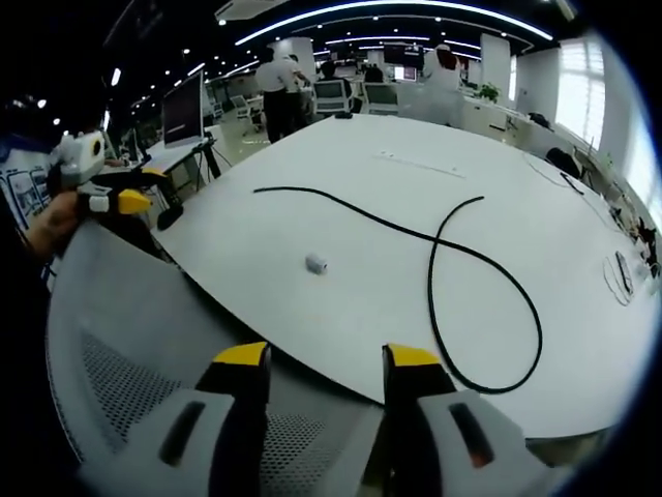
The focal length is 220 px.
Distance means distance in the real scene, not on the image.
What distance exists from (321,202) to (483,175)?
0.486 m

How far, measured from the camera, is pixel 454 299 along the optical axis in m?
0.267

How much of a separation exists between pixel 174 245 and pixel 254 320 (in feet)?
1.055

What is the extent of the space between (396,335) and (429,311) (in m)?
0.058

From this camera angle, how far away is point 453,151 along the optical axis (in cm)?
62.1

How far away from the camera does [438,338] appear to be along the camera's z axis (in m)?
0.231

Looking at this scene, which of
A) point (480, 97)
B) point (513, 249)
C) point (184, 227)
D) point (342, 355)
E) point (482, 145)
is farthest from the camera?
point (480, 97)

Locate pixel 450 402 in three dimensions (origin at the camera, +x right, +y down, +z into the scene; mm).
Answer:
(38, 48, 49)

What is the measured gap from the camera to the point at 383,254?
341mm

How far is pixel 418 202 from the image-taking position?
0.427m

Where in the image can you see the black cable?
(437,240)

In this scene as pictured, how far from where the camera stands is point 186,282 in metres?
0.344

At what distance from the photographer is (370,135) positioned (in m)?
0.765

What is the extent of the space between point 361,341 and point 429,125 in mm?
1045

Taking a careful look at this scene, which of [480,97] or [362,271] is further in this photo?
[480,97]

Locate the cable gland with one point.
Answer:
(316, 264)

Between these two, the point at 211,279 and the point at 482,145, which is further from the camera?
the point at 482,145

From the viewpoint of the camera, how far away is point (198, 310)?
301mm

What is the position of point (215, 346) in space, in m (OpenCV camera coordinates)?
(-0.164, 0.135, 0.256)
